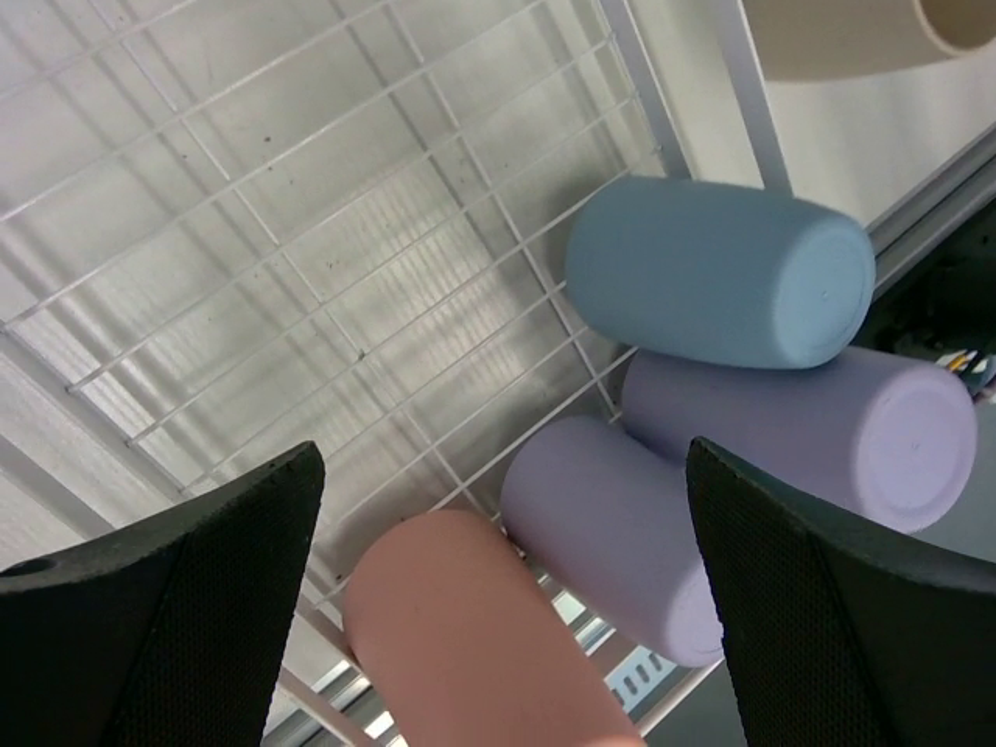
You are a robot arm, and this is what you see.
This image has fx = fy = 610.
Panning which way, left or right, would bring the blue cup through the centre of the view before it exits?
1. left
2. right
2
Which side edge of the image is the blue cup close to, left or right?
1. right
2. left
1
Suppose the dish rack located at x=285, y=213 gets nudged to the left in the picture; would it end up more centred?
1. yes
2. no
2
